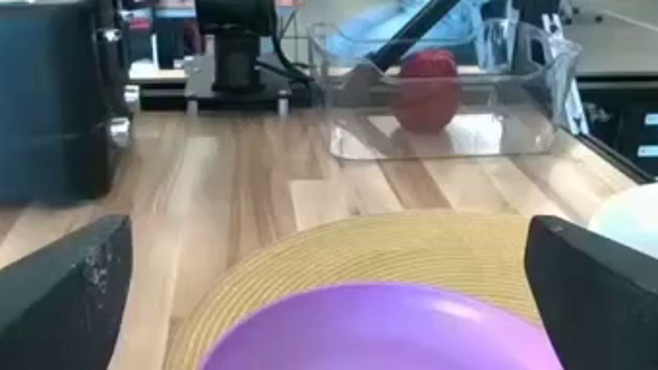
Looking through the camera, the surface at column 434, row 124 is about 64.3cm away.
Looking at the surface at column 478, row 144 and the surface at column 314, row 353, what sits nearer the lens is the surface at column 314, row 353.
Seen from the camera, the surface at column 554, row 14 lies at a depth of 75.5cm.
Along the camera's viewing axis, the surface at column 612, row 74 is 86.3cm out.
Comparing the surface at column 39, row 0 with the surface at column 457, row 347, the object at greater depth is the surface at column 39, row 0.
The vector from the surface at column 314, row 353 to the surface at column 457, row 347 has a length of 7.9cm.
